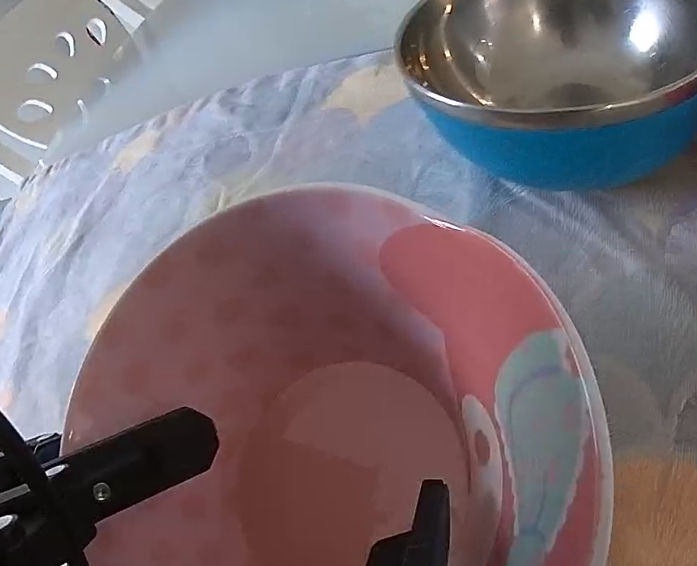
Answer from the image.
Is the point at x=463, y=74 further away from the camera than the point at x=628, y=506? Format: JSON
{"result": true}

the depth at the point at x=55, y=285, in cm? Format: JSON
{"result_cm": 32.7}

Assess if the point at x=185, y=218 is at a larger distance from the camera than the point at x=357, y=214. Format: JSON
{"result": true}

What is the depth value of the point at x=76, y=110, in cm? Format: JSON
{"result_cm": 54.2}

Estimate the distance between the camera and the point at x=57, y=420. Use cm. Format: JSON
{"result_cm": 25.8}

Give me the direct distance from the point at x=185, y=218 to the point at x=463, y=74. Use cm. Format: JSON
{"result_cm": 17.1}

